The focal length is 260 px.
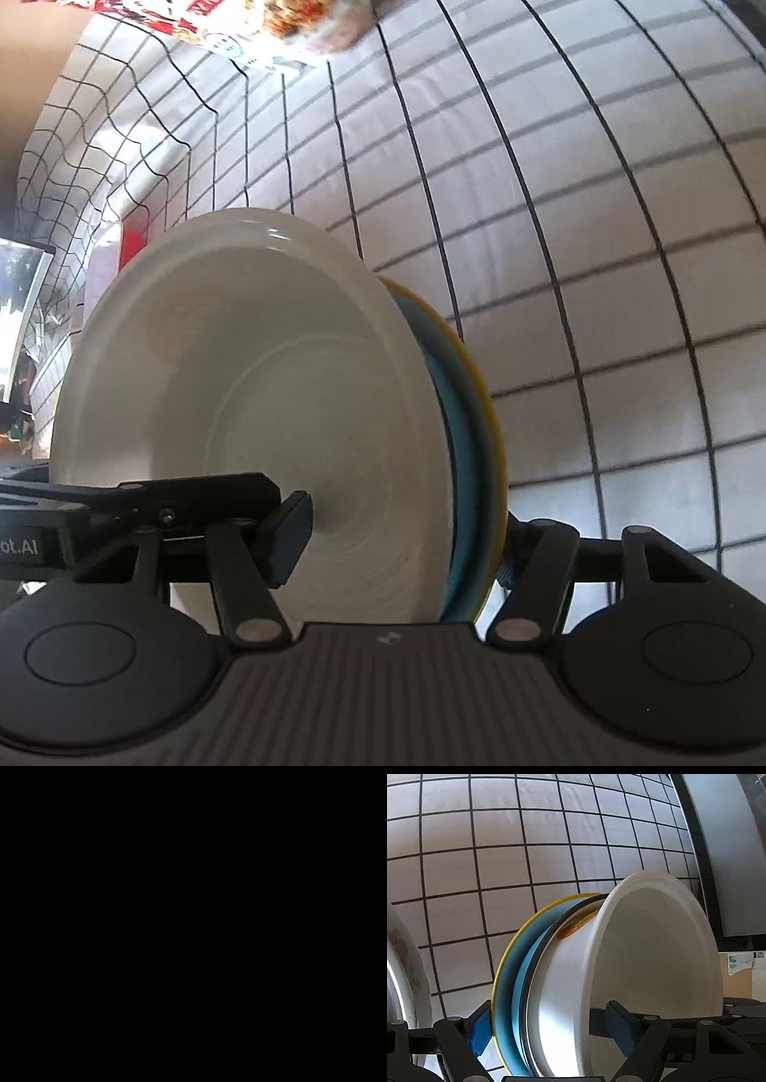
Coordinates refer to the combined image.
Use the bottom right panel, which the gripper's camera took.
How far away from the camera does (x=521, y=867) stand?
0.229 metres

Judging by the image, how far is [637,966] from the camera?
7.24 inches

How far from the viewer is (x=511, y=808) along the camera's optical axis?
0.229m

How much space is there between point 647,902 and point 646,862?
167mm

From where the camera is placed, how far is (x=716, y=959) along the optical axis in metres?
0.169

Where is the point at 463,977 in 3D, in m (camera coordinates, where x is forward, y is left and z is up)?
(0.196, 0.092, -0.040)

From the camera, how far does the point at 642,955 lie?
183mm

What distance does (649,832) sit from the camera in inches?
12.50

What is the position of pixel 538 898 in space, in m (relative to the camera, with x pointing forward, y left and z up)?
(0.235, 0.034, 0.026)

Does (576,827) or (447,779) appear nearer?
(447,779)

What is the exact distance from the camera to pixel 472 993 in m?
0.198

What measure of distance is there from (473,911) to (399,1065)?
0.165 m

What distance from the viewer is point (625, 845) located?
29.4 cm

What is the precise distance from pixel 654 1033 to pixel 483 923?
16.6cm

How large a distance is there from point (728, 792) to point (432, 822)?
13.50 inches

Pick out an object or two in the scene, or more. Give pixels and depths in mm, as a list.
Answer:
- black grid [516, 819]: 231 mm
- white bowl [638, 957]: 183 mm
- computer case [760, 819]: 238 mm

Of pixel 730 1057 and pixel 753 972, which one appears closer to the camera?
pixel 730 1057

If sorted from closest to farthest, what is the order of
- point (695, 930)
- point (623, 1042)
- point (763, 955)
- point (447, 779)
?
point (623, 1042) < point (695, 930) < point (447, 779) < point (763, 955)
